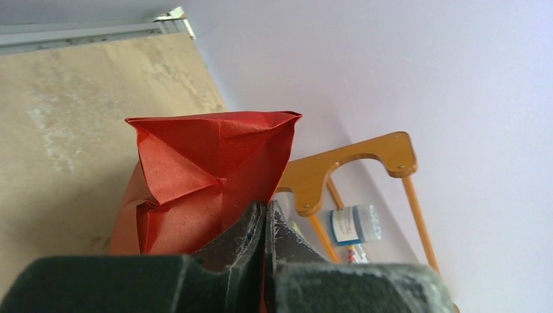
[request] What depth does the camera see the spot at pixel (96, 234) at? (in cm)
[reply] 28.9
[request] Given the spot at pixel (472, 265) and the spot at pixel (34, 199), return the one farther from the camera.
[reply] spot at pixel (472, 265)
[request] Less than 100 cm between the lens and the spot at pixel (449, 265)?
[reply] yes
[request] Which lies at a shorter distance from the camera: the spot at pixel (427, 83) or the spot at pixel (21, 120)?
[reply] spot at pixel (21, 120)
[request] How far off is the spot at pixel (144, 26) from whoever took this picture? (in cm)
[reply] 45.6
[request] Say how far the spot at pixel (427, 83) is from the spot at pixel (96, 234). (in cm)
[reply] 52.2
